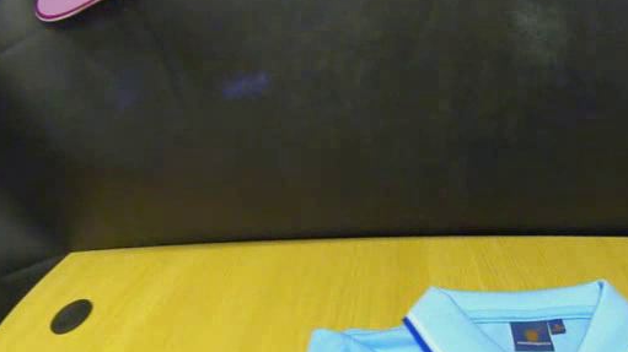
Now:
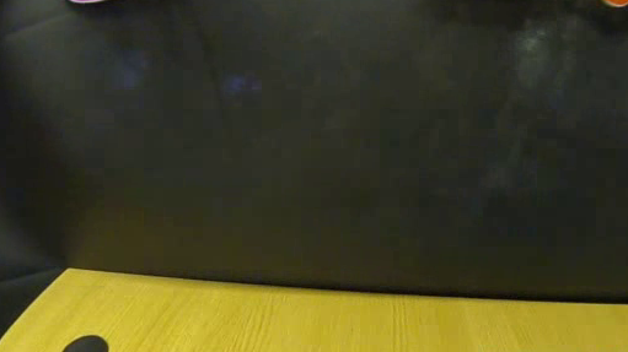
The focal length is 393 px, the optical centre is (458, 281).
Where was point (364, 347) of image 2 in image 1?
[316, 286]
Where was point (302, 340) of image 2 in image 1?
[259, 283]
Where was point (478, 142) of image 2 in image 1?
[408, 76]
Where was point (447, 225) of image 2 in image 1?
[394, 161]
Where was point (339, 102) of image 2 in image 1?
[273, 60]
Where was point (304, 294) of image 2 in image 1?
[271, 247]
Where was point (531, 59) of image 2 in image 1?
out of view
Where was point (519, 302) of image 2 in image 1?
[489, 239]
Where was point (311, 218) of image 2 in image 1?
[265, 170]
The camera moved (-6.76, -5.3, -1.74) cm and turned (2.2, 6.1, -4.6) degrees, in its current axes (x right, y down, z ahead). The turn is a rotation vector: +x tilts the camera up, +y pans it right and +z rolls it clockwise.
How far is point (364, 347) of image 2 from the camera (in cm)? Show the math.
Match in image 1: (316, 286)
Lens distortion: too large to triangulate
Depth by eye: about 29.3 cm
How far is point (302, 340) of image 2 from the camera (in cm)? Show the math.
Match in image 1: (259, 283)
Lens distortion: too large to triangulate
Depth by eye: about 28.5 cm
